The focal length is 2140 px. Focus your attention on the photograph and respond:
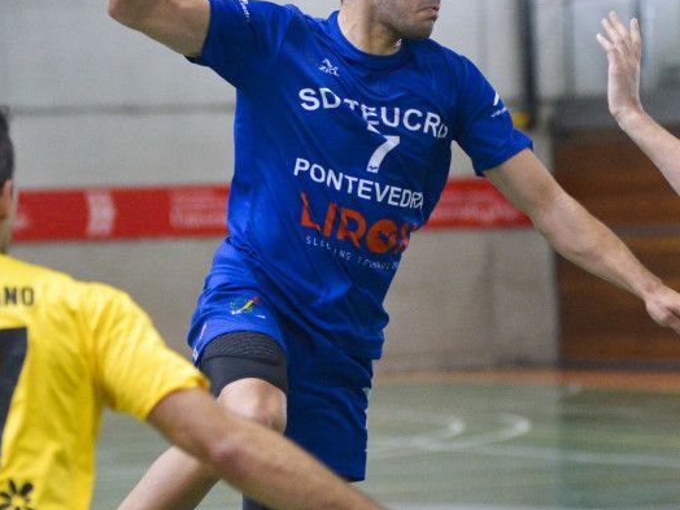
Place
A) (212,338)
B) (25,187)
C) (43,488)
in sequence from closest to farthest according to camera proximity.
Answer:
1. (43,488)
2. (212,338)
3. (25,187)

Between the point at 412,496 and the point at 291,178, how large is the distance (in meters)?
8.93

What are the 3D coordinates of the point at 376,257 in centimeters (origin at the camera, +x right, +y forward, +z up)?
(12, 679, -1)

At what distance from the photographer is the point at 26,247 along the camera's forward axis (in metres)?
29.0

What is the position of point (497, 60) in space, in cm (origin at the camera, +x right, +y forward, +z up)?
(230, 3105, 283)

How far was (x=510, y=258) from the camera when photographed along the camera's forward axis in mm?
31355

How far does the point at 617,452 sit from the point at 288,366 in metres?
12.1

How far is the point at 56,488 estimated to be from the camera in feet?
12.9

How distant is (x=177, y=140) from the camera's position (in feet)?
97.7

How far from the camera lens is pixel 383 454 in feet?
61.5

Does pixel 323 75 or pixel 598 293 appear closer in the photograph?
pixel 323 75

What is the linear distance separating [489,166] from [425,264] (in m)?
23.6

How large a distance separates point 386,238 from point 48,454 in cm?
298

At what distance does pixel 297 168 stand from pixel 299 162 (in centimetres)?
2

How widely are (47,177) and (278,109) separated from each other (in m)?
22.6

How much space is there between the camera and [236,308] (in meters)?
6.60

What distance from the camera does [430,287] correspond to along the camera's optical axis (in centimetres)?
3078

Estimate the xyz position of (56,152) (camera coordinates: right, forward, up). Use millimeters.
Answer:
(-3876, 29239, 1402)

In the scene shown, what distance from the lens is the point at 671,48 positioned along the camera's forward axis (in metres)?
27.8

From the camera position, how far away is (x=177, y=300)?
2966 cm

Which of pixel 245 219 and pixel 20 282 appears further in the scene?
pixel 245 219

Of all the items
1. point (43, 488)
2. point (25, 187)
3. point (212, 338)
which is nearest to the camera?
point (43, 488)

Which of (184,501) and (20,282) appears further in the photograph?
(184,501)
